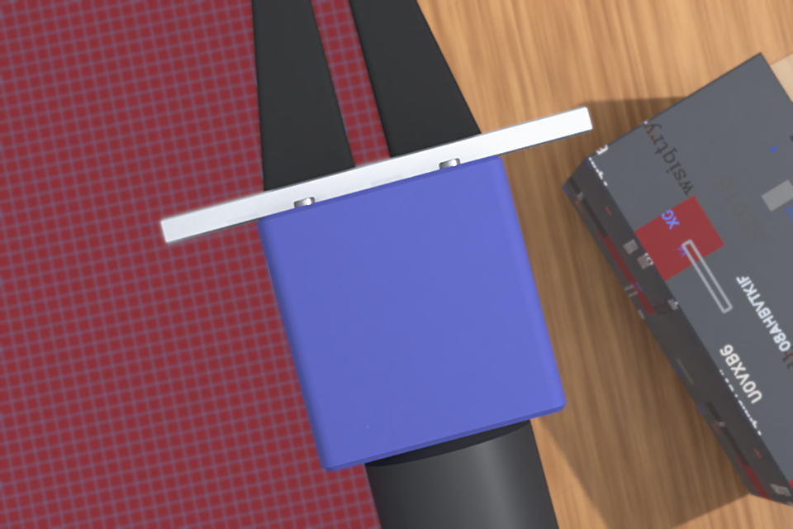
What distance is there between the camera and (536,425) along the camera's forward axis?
25.37 inches

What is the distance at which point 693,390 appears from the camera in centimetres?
62.8

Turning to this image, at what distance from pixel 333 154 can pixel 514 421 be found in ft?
0.250

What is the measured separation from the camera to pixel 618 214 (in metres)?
0.570

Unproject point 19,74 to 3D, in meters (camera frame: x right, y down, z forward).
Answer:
(-0.332, -0.167, 1.582)

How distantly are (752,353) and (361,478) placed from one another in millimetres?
1017

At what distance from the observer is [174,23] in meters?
1.586

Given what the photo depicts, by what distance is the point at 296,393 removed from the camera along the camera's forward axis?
156.3cm

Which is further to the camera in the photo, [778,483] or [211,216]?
[778,483]

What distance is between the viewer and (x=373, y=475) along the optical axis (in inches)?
16.47

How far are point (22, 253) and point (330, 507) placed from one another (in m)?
0.348

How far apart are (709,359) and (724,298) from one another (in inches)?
0.77

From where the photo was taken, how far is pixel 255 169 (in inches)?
62.07

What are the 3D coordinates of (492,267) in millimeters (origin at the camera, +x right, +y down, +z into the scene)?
(21, 1, 401)

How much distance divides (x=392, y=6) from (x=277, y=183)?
1.94 inches

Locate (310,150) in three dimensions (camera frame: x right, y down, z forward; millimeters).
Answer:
(-20, -27, 422)

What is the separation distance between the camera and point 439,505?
0.407 meters

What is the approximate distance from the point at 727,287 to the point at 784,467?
0.059 m

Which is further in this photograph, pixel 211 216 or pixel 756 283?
pixel 756 283

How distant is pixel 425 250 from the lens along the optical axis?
0.401 meters
